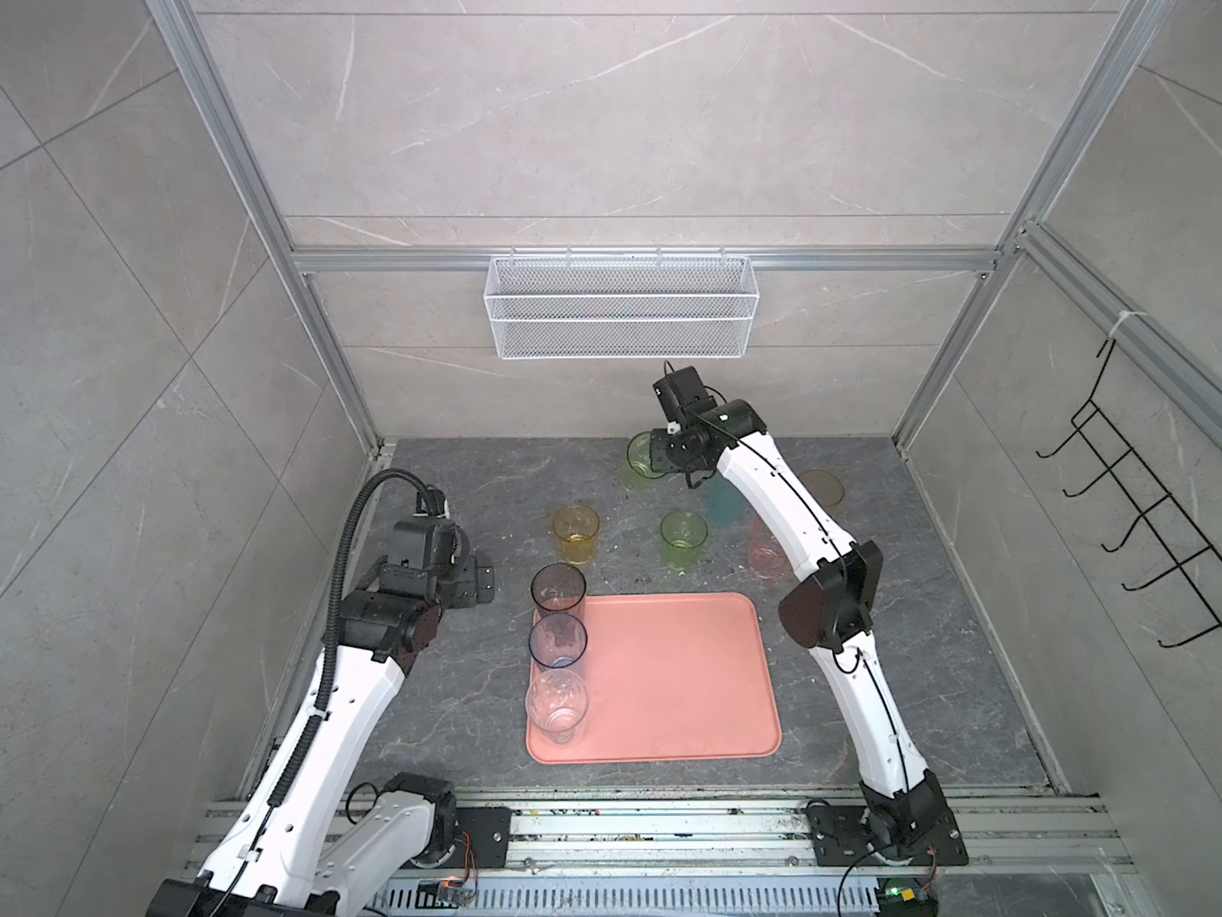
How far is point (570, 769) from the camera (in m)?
0.808
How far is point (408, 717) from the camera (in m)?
0.859
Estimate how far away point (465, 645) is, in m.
0.933
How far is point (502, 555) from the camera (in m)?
1.049
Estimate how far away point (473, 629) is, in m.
0.951
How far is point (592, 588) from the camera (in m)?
0.999
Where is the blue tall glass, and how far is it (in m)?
(556, 643), 0.860 m
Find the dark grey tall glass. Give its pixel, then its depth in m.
(554, 583), 0.851 m
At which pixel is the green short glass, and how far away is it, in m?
(683, 538), 1.047 m
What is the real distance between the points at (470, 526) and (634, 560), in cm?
32.6
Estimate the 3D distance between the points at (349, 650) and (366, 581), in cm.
9.5
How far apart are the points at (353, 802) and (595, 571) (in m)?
0.496
